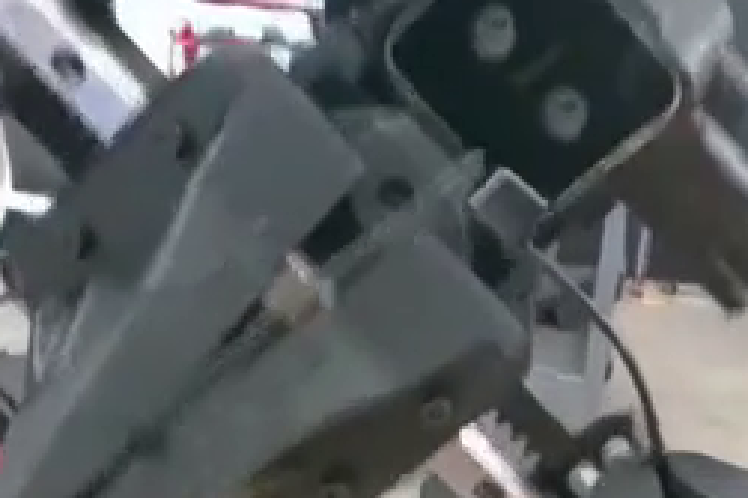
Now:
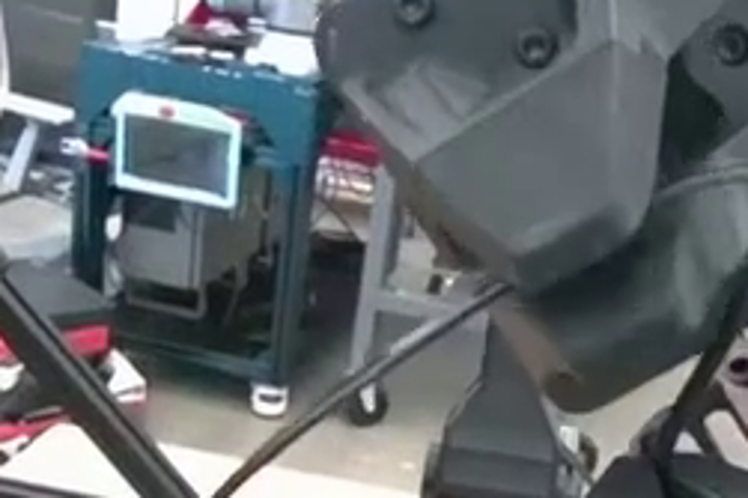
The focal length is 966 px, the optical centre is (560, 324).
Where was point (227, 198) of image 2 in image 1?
hidden
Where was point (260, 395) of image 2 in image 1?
hidden
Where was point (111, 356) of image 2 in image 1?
hidden
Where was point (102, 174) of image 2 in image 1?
hidden
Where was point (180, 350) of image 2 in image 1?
hidden
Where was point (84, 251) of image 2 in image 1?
hidden
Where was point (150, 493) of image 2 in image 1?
out of view
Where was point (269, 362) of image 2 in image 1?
hidden
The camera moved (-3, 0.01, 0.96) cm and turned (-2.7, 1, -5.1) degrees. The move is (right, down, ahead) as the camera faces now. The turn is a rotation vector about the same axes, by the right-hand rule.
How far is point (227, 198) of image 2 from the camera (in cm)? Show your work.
In image 1: hidden, so can't triangulate
Depth ≈ 240.0 cm
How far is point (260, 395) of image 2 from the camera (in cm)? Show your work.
In image 1: hidden, so can't triangulate
Depth ≈ 261.2 cm
